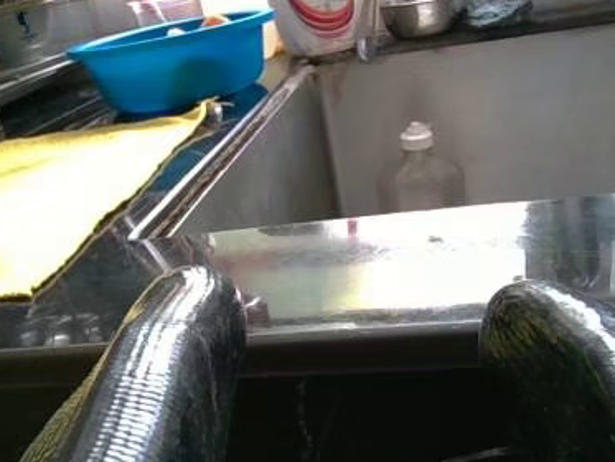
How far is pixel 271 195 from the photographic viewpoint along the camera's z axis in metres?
0.473

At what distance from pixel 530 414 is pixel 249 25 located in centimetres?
48.1

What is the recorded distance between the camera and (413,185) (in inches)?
25.02

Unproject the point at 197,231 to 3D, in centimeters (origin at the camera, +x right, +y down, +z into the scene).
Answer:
(-5.5, 0.1, 33.2)

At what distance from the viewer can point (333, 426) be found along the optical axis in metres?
0.198

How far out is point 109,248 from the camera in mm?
282

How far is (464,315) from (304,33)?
20.71 inches

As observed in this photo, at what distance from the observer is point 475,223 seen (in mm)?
236

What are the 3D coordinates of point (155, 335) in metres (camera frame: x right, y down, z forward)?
(-0.017, 0.012, 0.074)

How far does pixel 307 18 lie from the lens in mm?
651

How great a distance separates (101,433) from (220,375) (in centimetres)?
2.6

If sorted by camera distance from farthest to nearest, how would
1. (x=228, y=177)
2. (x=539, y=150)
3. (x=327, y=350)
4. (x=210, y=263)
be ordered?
(x=539, y=150)
(x=228, y=177)
(x=210, y=263)
(x=327, y=350)

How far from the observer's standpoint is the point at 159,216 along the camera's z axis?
1.029 ft

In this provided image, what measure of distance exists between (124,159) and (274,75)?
0.240 meters

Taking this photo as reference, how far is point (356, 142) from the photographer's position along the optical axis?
70.1 centimetres

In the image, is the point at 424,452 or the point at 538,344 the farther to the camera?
the point at 424,452

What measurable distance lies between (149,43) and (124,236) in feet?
0.818

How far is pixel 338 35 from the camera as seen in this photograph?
2.140ft

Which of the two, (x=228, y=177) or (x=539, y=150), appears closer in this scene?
(x=228, y=177)

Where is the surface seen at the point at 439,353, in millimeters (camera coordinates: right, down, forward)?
(36, 34, 180)

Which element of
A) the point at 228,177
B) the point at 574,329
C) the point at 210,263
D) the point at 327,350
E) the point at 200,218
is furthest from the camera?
the point at 228,177

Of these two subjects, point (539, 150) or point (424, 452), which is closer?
point (424, 452)
